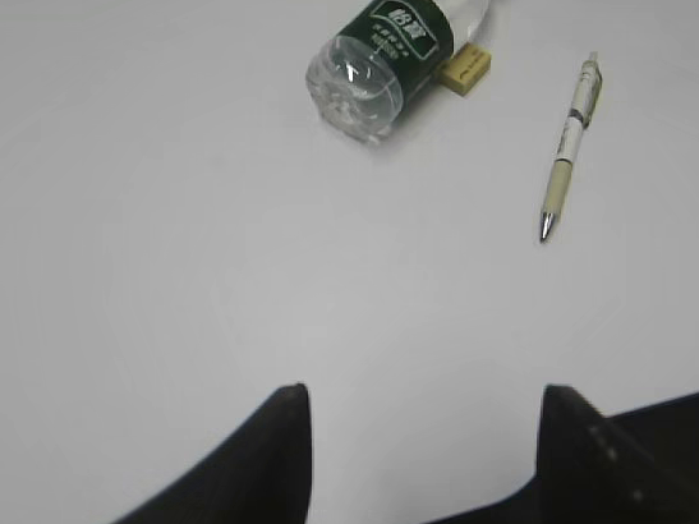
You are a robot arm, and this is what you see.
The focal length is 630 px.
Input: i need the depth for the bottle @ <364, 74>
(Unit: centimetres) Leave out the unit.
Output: 36.0
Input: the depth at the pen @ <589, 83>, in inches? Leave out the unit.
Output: 16.0
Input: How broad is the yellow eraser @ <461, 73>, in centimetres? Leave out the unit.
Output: 2.1
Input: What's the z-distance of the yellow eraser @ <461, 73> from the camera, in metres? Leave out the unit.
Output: 0.407
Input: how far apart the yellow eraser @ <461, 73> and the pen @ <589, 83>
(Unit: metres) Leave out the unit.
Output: 0.082
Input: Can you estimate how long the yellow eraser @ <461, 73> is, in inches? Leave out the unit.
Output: 1.4
